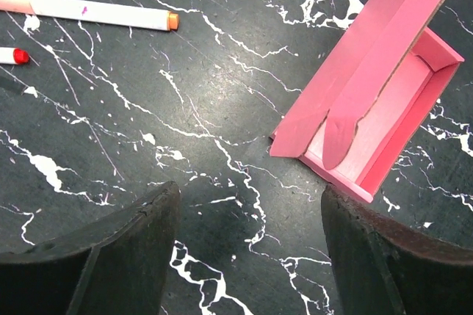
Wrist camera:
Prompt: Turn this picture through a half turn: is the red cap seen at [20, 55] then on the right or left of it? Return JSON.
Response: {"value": "right"}

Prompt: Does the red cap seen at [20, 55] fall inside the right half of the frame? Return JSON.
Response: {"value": "no"}

